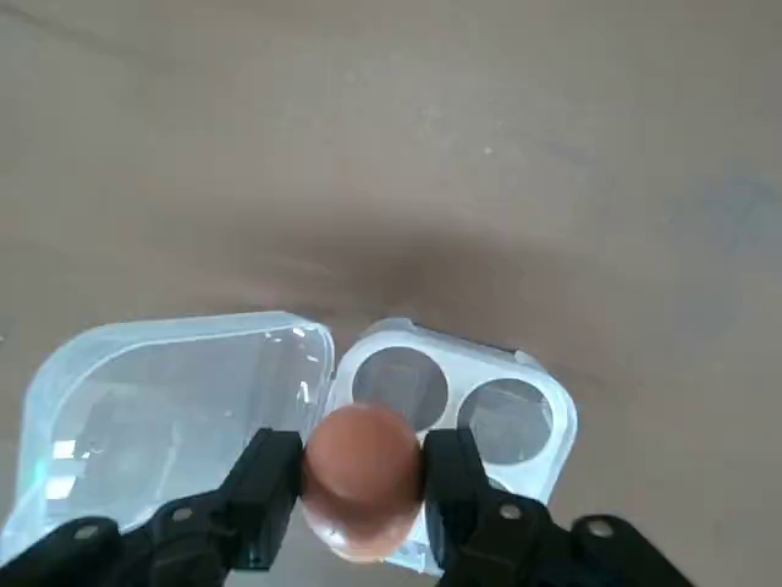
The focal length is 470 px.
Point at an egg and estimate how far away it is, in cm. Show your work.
Position in the image: (362, 471)
Edges: (362, 404), (362, 561)
Span in the image = 561 − 404 = 157 px
Real span ≈ 4.2 cm
Distance = focal length × real span ÷ span in the image = 470 × 4.2 ÷ 157 = 12.6 cm
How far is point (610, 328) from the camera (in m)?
0.22
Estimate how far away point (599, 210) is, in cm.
21.1
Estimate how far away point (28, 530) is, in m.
0.12
